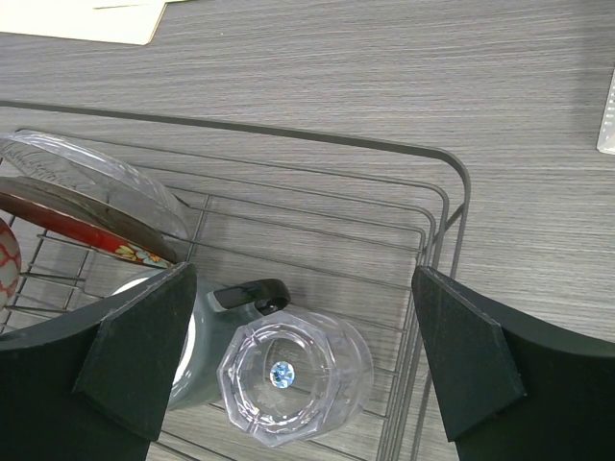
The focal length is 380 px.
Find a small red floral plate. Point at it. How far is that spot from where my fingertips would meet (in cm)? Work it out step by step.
Where the fingertips would meet: pixel (301, 275), depth ≈ 14.9 cm
Small red floral plate: pixel (73, 215), depth ≈ 22.2 cm
Ahead = object depth − fingertip depth = 22.2 − 14.9 = 7.3 cm
Right of the fingertips ≈ -13.7 cm
Down from the fingertips ≈ -2.7 cm
Distance = √(ahead² + right² + down²) = √(7.3² + (-13.7)² + (-2.7)²) = 15.8 cm
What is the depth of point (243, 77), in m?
0.39
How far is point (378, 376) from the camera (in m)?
0.28
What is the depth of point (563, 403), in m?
0.06
